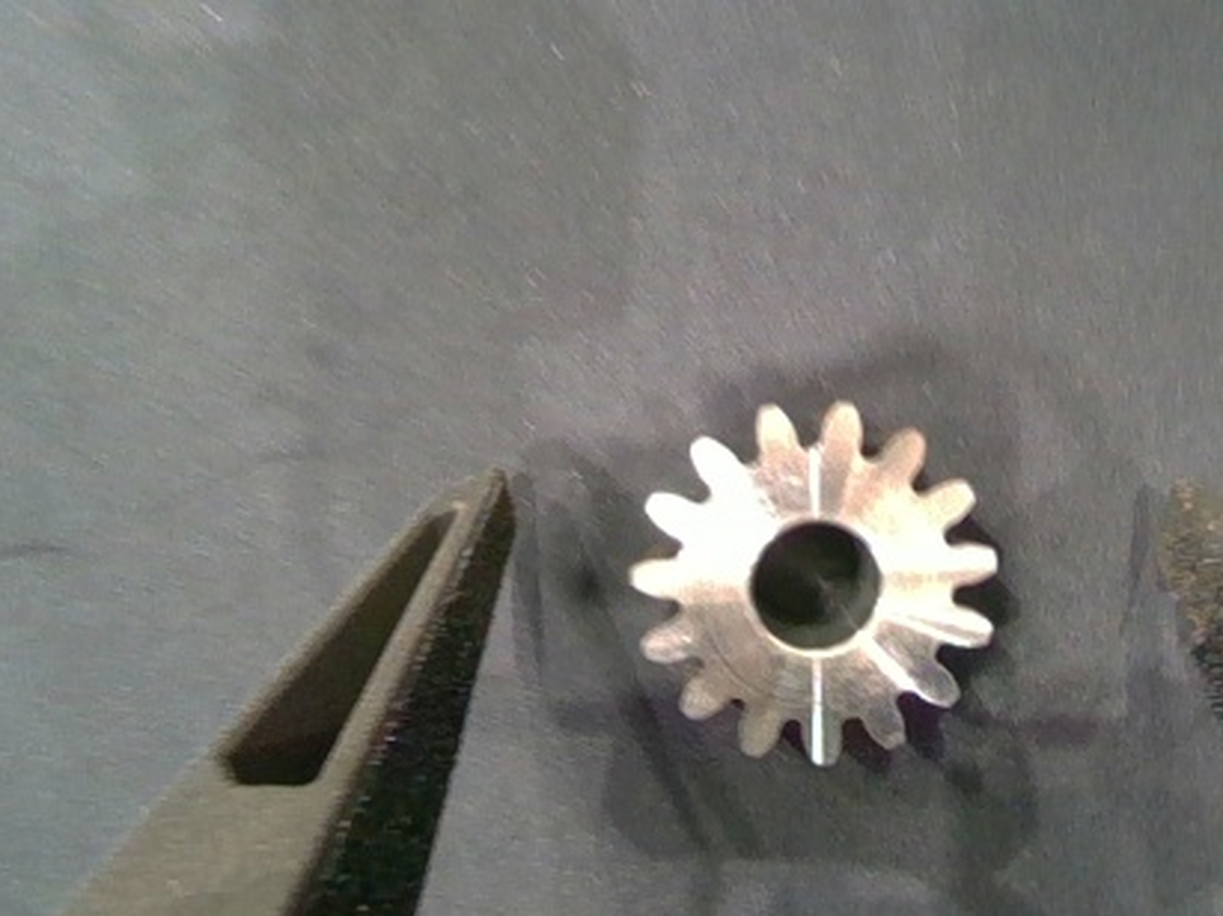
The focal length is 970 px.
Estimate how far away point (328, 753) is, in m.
0.083
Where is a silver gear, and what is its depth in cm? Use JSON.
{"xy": [810, 578], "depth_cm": 12.7}
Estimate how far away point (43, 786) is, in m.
0.138
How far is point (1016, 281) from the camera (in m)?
0.136
